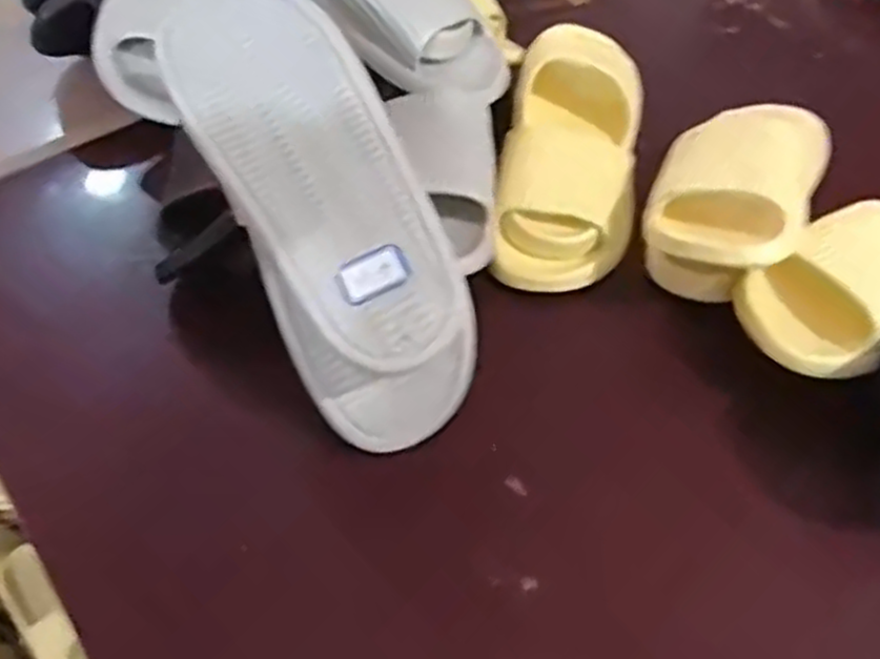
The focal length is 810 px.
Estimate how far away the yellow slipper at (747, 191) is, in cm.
60.1
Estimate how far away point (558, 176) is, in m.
0.618
